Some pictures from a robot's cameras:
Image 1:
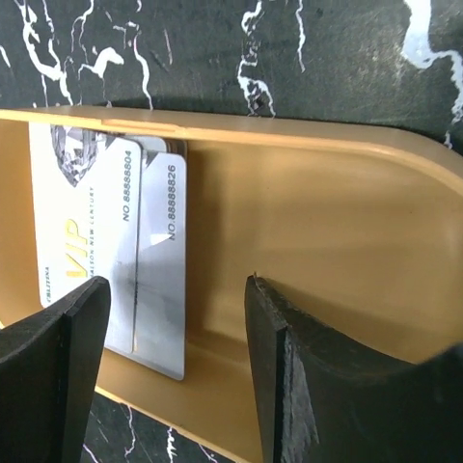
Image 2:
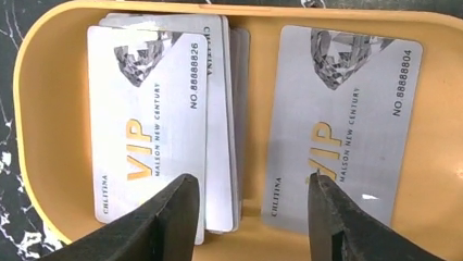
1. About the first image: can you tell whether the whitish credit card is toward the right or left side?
left
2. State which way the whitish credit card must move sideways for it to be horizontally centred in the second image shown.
left
